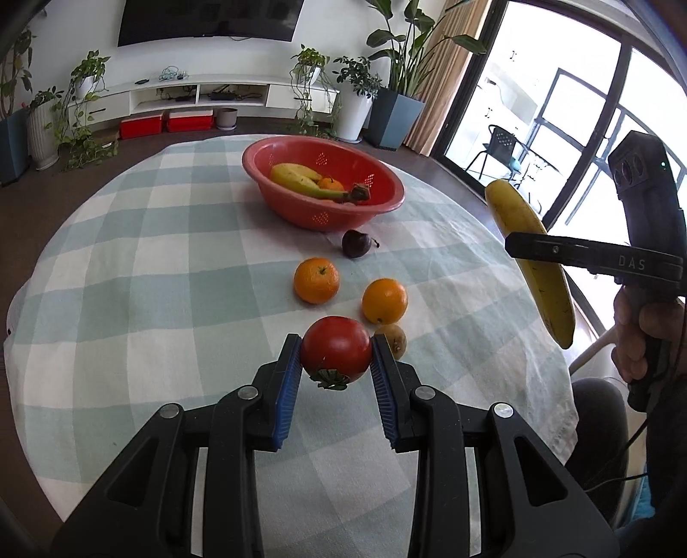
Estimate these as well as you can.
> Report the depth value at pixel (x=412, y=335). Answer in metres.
Pixel (x=412, y=335) sits about 0.238 m away.
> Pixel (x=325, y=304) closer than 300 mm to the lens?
Yes
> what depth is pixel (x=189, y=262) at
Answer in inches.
8.8 in from the camera.
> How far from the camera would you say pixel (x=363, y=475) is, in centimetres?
It's about 14.2 cm away.
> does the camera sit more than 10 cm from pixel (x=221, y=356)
Yes
